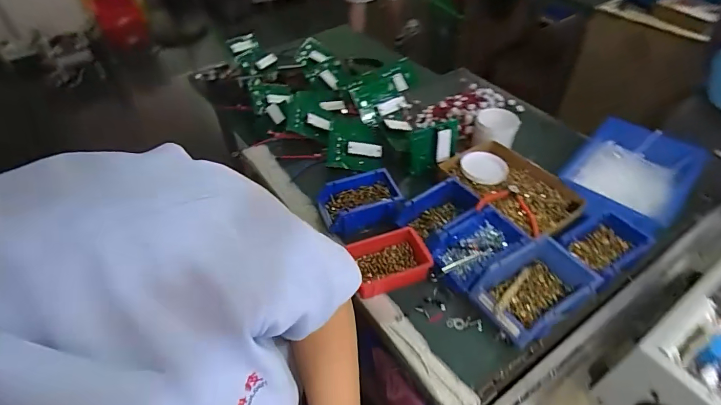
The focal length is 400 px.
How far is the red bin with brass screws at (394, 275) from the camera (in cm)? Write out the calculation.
Edge pixels: (360, 286), (433, 263)
Physical size ≈ 14.6 cm
Size in pixels = √((433 − 360)² + (286 − 263)²) = 77 px
Distance = focal length × physical size / size in pixels = 400 × 14.6 / 77 = 75.8 cm
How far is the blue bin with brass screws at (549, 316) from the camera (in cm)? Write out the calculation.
Edge pixels: (495, 324), (570, 254)
Physical size ≈ 17.9 cm
Size in pixels = √((570 − 495)² + (324 − 254)²) = 103 px
Distance = focal length × physical size / size in pixels = 400 × 17.9 / 103 = 69.5 cm
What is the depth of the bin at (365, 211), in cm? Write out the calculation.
Edge pixels: (321, 218), (397, 187)
Physical size ≈ 17.4 cm
Size in pixels = √((397 − 321)² + (218 − 187)²) = 82 px
Distance = focal length × physical size / size in pixels = 400 × 17.4 / 82 = 84.9 cm
